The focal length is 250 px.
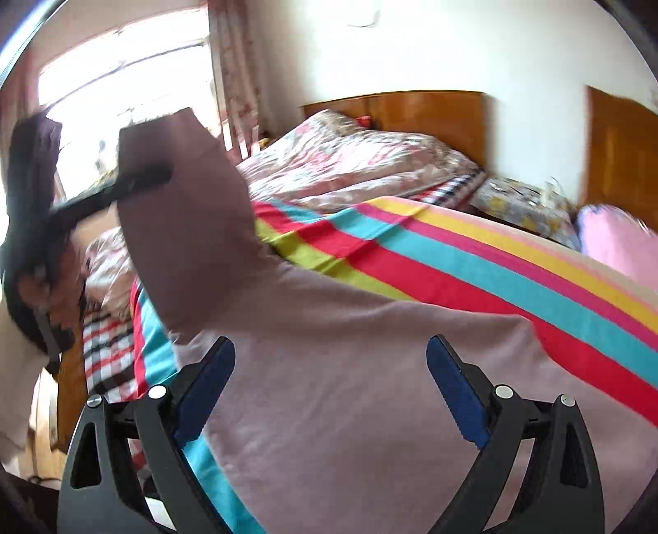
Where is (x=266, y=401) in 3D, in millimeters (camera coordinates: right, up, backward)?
(-62, -124, -214)

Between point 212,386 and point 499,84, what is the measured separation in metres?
1.569

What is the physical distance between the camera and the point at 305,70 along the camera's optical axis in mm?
1631

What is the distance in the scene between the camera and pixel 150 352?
289mm

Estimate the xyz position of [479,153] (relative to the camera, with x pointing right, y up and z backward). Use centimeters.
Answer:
(83.2, 66.5, -114.3)

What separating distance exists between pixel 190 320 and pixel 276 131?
2.487 m

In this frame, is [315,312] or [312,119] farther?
[312,119]

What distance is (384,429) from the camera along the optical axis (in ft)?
0.573

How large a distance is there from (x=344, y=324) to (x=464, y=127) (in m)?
1.410

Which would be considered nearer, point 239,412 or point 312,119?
point 239,412

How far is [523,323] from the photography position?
0.198m

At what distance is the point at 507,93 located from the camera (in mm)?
832

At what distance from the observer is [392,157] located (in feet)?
3.688

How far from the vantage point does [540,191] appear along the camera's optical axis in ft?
2.987

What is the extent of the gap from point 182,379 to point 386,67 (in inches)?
71.91

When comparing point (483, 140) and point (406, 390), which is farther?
point (483, 140)

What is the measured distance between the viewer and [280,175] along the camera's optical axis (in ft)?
4.602
